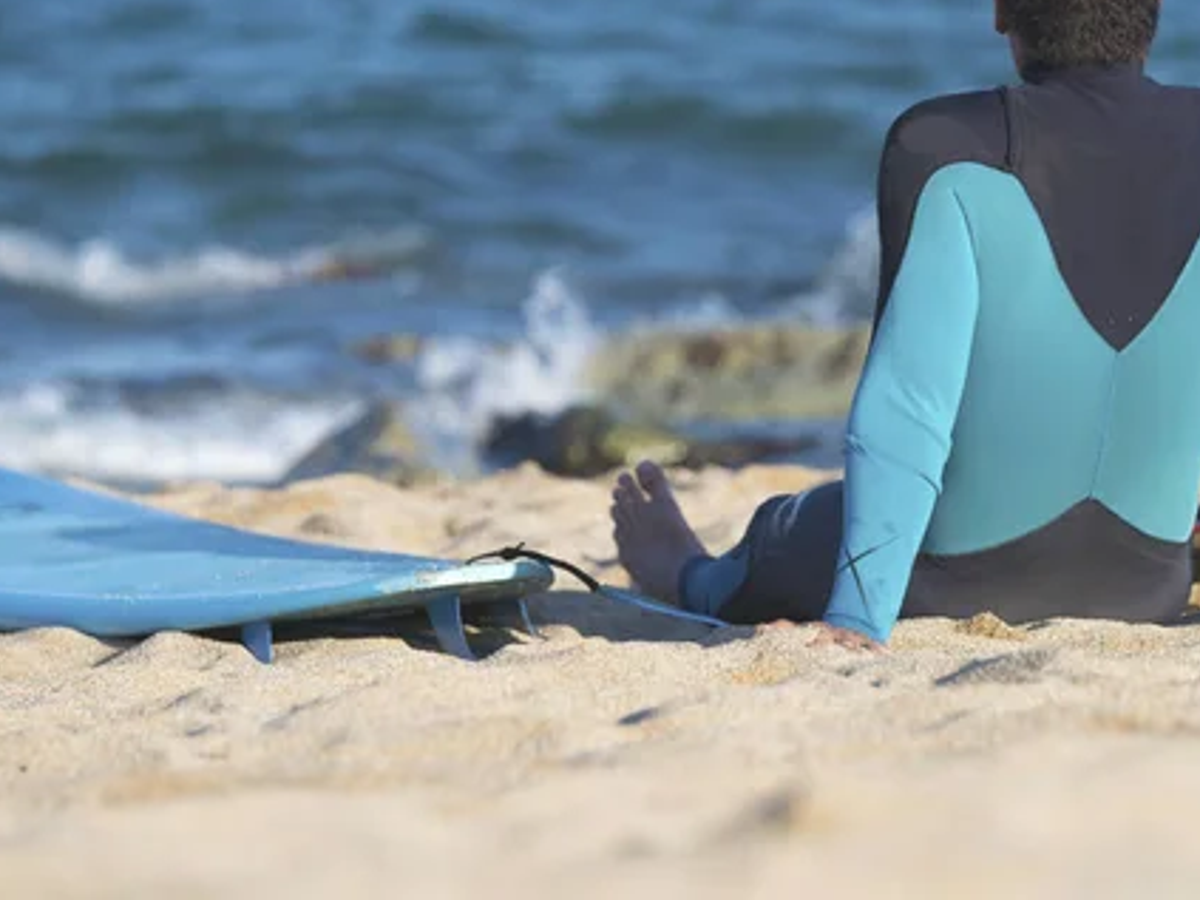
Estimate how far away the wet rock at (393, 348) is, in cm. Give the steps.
Endpoints: (354, 350), (423, 347)
True span ≈ 26.1 cm
Span in pixels = sqrt((423 - 354)^2 + (350 - 347)^2) = 69 px
Focal length ≈ 4820 px
Depth = focal length * true span / span in pixels = 4820 * 26.1 / 69 = 1823.2 cm
